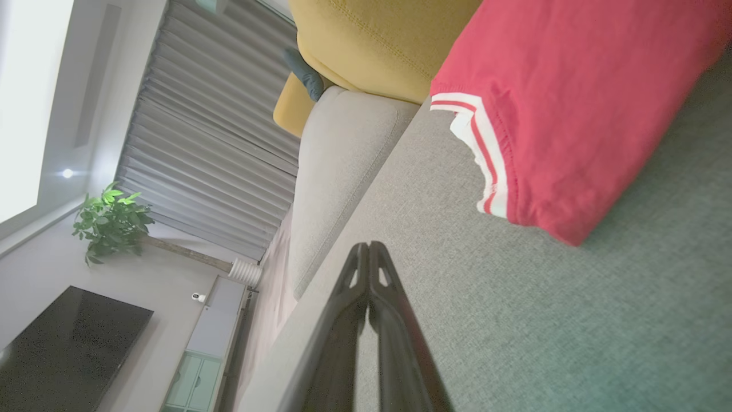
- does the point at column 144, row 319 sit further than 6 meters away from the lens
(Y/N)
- N
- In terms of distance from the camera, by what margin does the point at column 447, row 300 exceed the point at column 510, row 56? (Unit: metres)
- The gap is 0.03 meters.
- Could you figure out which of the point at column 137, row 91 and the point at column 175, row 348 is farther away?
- the point at column 137, row 91
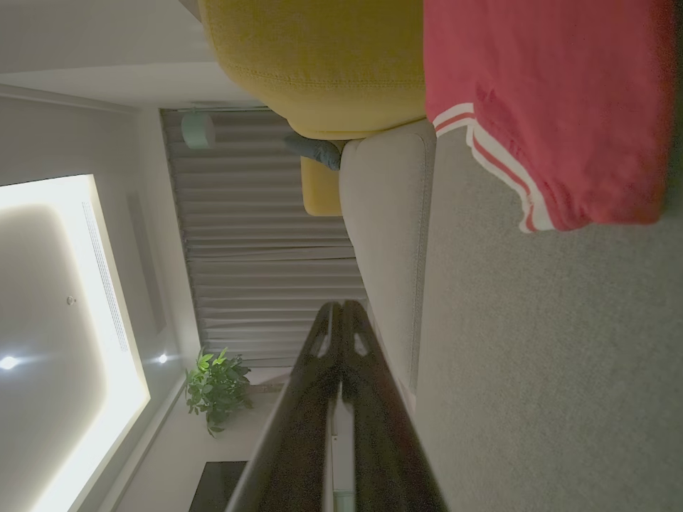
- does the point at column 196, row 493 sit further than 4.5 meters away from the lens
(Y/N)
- N
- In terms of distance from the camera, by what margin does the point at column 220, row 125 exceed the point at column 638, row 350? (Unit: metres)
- The gap is 3.44 meters.
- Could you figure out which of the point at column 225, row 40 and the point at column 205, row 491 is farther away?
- the point at column 205, row 491
